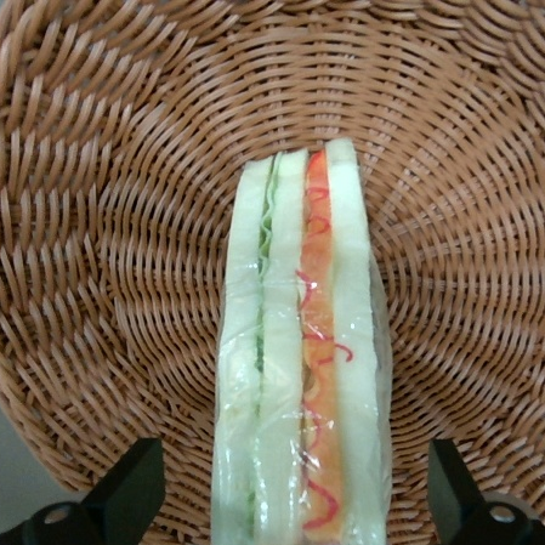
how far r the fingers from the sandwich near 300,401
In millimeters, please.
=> 38 mm
